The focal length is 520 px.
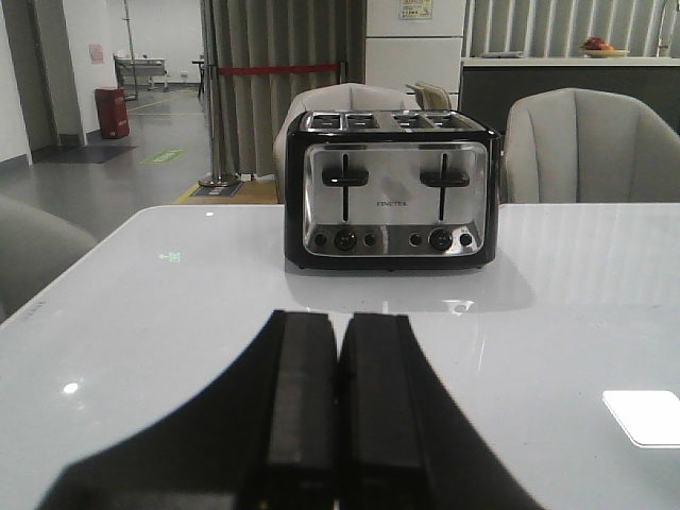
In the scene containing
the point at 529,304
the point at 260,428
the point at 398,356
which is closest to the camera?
the point at 260,428

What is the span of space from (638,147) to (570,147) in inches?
6.46

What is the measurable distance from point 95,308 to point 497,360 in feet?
1.376

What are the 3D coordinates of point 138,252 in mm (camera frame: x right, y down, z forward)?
(-280, 29, 724)

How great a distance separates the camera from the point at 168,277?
2.110 ft

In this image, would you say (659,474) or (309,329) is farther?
(659,474)

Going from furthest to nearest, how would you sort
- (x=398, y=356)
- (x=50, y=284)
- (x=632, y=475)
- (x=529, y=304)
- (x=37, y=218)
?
(x=37, y=218)
(x=50, y=284)
(x=529, y=304)
(x=632, y=475)
(x=398, y=356)

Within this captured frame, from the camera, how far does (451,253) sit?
2.076ft

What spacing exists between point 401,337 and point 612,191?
4.811 ft

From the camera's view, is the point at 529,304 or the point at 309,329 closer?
the point at 309,329

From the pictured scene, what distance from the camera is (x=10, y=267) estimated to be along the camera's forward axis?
0.662 meters

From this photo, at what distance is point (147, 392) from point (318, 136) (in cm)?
32.2

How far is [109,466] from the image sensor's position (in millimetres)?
62

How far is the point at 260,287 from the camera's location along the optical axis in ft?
2.020

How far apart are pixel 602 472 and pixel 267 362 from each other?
34.1 cm

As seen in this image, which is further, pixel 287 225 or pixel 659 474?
pixel 287 225

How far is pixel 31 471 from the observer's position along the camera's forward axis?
34.7 centimetres

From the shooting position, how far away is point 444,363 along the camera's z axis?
46.1cm

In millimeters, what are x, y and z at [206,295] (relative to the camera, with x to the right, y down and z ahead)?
(-153, 73, 595)

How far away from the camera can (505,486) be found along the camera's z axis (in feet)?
0.220

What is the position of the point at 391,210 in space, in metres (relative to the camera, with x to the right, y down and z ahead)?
(0.061, -0.025, 0.623)

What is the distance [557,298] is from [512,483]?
568mm

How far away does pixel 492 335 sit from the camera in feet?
1.671
